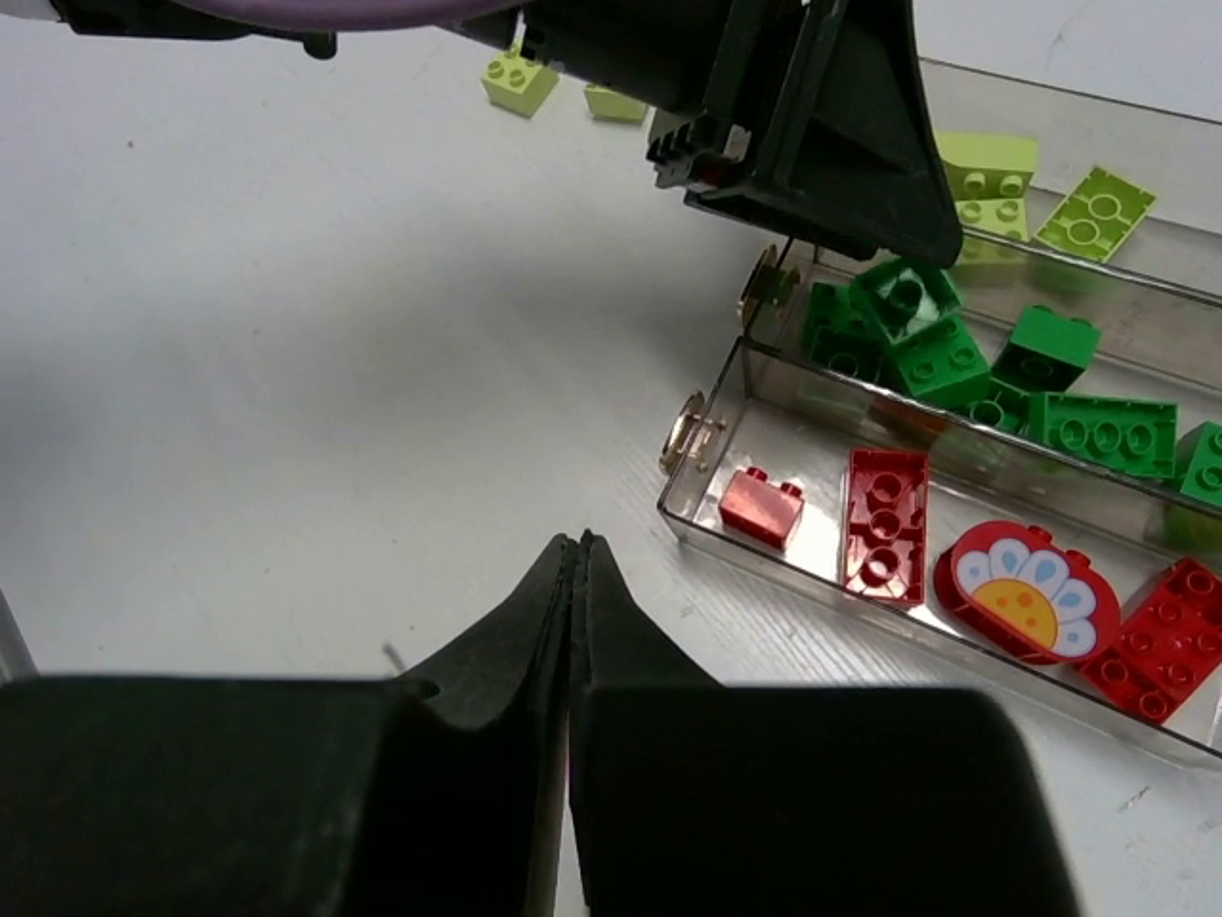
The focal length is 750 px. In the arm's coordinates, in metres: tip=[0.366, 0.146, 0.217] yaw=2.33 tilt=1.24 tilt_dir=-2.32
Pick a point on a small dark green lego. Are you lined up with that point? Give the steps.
Small dark green lego: at (1051, 348)
Where the gripper would land if lowered straight down: (678, 658)
Gap right in the image ≈ 0.162 m
Gap up in the image ≈ 0.120 m
Image right, in the arm's axes = (cos(yaw), sin(yaw)) = (cos(2.33), sin(2.33)) = (-0.688, 0.725)
Image up, in the arm's axes = (-sin(yaw), cos(yaw)) = (-0.725, -0.688)
Move = gap right × image right + gap up × image up = 0.162 × (-0.688, 0.725) + 0.120 × (-0.725, -0.688) = (-0.198, 0.035) m
Goal = tip + move = (0.366, 0.146) + (-0.198, 0.035) = (0.168, 0.181) m
Distance to move = √((-0.198)² + 0.035²) = 0.201 m
Lined up (within 0.02 m)? 0.201 ≥ 0.02, so no
